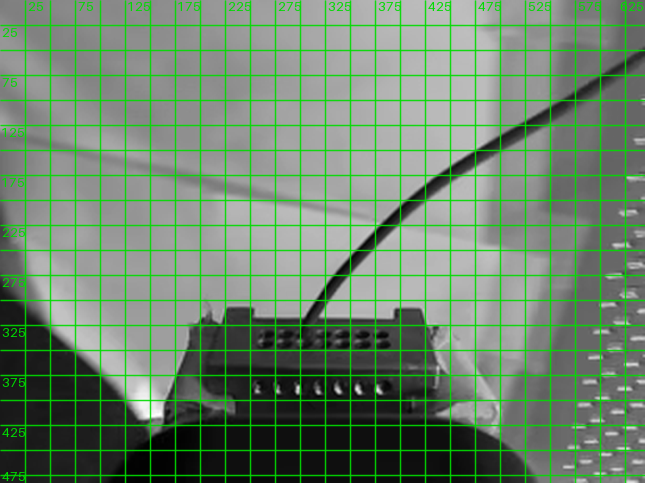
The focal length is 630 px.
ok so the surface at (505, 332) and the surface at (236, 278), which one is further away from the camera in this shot The surface at (236, 278)
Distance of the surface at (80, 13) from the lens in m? Approx. 0.394 m
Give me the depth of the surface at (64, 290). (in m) Approx. 0.543 m
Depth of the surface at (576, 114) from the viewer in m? Approx. 0.319 m
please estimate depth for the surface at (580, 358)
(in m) Approx. 0.391 m
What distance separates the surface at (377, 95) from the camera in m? Approx. 0.350 m
